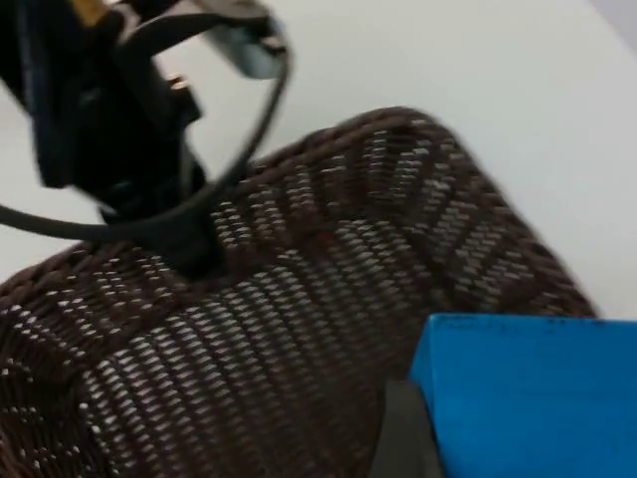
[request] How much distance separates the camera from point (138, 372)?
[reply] 424 millimeters
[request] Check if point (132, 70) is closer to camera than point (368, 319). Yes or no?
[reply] yes
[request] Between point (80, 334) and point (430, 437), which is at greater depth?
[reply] point (80, 334)
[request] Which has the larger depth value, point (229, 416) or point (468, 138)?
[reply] point (468, 138)
